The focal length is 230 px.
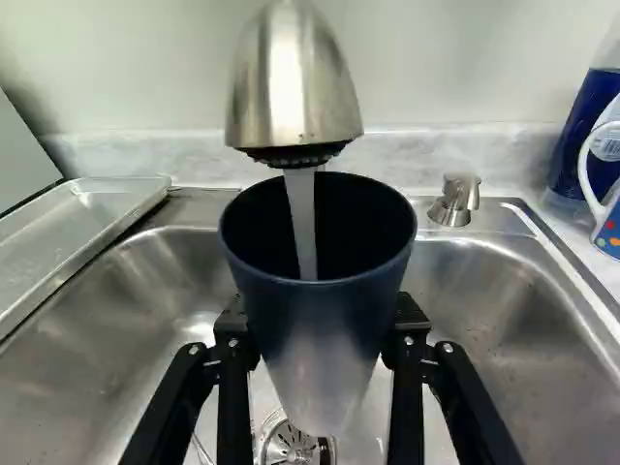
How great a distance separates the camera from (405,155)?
1.148 ft

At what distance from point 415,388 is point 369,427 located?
0.289 metres

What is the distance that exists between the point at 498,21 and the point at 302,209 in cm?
37.2

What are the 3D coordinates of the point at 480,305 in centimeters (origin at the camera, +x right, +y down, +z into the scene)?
(20.6, 8.0, 29.0)

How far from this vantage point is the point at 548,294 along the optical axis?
0.221m

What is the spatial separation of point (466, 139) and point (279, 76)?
350 millimetres

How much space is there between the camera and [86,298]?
273 mm

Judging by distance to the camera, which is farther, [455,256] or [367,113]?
[367,113]

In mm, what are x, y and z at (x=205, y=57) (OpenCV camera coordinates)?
(-161, -267, 326)

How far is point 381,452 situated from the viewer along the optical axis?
0.964 feet

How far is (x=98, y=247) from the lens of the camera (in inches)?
11.19

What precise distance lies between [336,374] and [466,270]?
0.259 metres

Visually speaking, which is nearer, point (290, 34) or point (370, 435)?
point (290, 34)

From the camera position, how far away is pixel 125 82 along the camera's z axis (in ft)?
1.179

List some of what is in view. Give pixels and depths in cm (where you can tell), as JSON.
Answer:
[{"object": "metal faucet", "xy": [294, 81], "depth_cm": 7.5}, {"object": "drain", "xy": [288, 444], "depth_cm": 31.1}, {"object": "dark blue cup", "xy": [320, 334], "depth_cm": 8.1}, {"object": "shallow tray", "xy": [91, 227], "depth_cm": 34.5}, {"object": "soap pump", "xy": [455, 199], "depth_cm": 28.3}, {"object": "blue bottle", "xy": [586, 122]}]

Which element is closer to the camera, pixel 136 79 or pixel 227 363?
pixel 227 363

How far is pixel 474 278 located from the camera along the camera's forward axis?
0.285 metres

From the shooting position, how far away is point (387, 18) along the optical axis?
27.5cm
